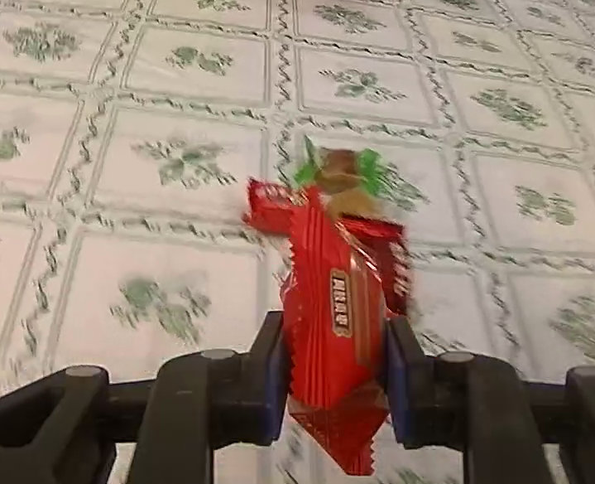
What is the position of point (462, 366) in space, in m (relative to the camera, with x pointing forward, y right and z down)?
(0.102, 0.028, 0.022)

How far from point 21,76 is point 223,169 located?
0.131 m

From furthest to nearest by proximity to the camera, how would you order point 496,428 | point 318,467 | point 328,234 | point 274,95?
point 274,95 → point 318,467 → point 328,234 → point 496,428

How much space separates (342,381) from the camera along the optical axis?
125 mm

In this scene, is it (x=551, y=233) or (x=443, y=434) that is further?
(x=551, y=233)

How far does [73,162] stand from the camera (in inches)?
11.03

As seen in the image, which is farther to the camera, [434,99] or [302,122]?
[434,99]

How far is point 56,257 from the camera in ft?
0.799

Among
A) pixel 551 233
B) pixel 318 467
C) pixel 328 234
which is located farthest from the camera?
pixel 551 233

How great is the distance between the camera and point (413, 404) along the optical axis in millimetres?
99

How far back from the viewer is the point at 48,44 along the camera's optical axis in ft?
1.096

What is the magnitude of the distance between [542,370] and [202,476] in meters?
0.217

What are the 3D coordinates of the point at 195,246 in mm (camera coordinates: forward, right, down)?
(263, -44, 2)

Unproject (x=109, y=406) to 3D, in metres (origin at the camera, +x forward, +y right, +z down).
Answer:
(0.093, -0.030, 0.026)

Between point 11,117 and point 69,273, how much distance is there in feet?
0.347

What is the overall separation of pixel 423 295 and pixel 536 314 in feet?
0.184

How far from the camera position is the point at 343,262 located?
13.7 cm

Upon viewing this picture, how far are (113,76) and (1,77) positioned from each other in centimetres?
6.5

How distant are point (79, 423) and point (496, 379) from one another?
64mm

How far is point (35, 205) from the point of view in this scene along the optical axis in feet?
0.851

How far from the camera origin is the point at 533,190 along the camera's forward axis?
0.332m

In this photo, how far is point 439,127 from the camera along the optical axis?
350 millimetres

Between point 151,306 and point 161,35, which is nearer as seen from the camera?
point 151,306
